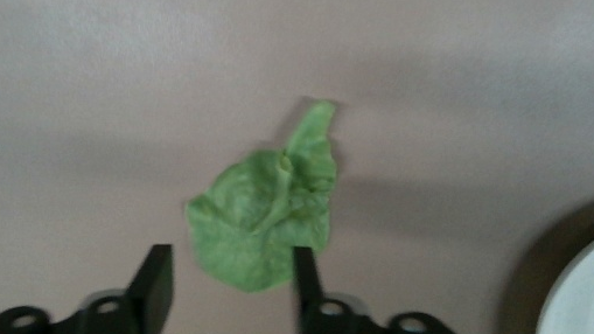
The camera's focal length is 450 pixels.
Question: Would you mind estimating how wide the lettuce at (265, 215) is, in inches?
Answer: 3.1

